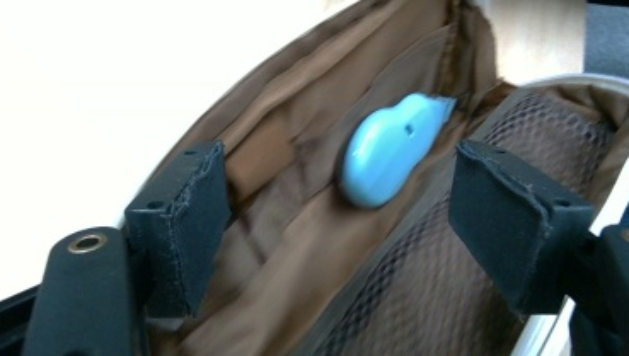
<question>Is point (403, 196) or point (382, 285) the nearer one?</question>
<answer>point (382, 285)</answer>
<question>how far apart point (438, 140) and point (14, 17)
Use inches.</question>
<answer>11.8 inches</answer>
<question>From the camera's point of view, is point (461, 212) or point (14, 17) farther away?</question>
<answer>point (14, 17)</answer>
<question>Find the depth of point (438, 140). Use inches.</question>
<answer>8.5 inches</answer>
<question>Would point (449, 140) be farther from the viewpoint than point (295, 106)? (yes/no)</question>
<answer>yes</answer>
